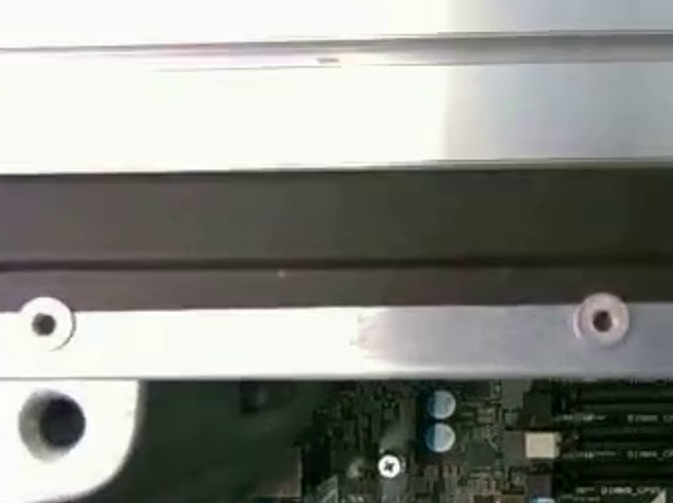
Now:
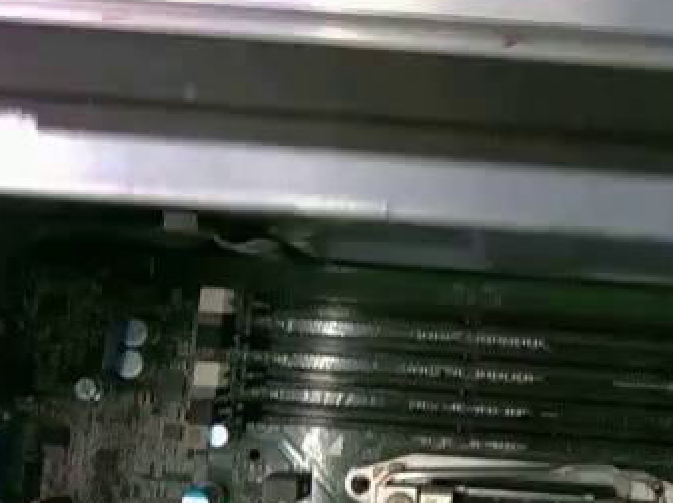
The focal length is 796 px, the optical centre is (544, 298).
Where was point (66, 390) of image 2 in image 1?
[367, 467]
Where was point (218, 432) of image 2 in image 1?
out of view
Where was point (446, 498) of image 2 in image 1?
out of view
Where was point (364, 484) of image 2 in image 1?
out of view
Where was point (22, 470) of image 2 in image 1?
out of view
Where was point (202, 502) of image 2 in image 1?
out of view
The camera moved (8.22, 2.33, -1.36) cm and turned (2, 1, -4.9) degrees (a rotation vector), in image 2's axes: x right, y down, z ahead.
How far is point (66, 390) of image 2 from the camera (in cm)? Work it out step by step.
Match in image 1: (367, 467)
Lens distortion: small
Without the rotation = (367, 467) rotated by (-2, -1, 4.9) degrees = (336, 480)
Shift in x = 336 − 66 = 270 px
Pixels from centre = 336 − 544 = -208 px
Depth = (focal length × move right − pixels from centre × move ahead) / shift = (796 × 8.22 − (-208) × (-1.36)) / 270 = (6543.12 − 282.88) / 270 = 6260.24 / 270 = 23.2 cm
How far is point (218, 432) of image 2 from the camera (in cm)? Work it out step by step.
Match in image 1: out of view, so can't triangulate
Depth by eye ≈ 22.1 cm
